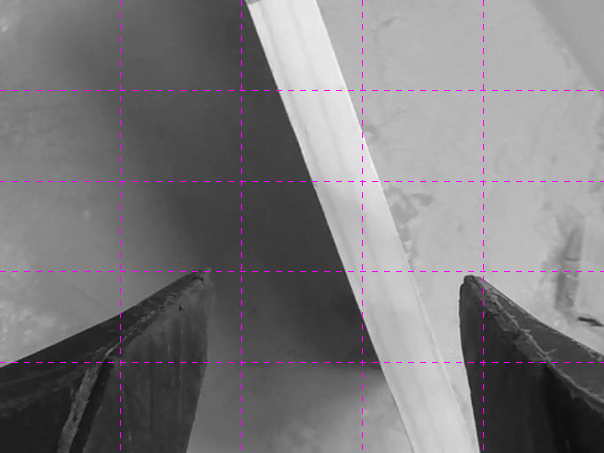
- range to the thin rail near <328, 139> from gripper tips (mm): 49
